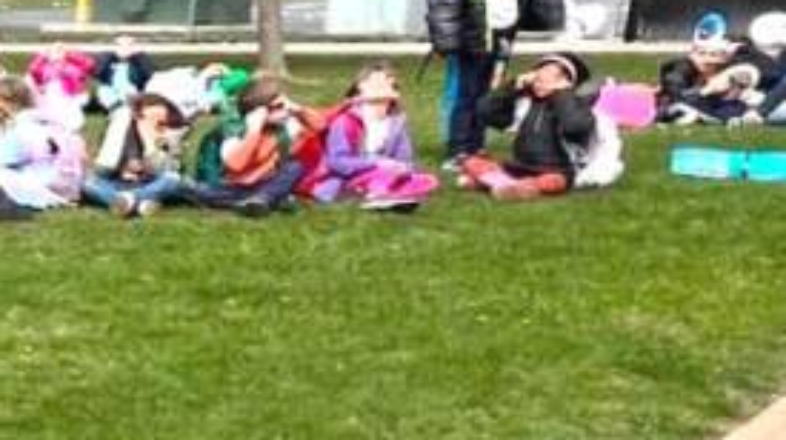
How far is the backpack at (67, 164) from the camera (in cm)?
962.5
